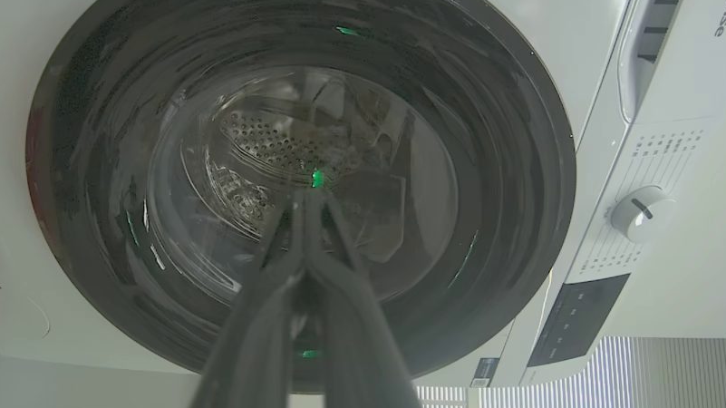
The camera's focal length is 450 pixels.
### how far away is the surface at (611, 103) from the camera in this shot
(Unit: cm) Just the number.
40.8

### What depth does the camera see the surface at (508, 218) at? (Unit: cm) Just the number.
42.8

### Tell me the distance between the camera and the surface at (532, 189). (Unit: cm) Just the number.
40.5

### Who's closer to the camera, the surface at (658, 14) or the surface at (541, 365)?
surface at (658, 14)

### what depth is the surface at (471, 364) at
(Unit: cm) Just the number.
65.5

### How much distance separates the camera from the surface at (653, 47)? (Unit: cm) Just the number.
37.8

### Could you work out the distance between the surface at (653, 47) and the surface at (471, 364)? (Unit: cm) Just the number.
46.0

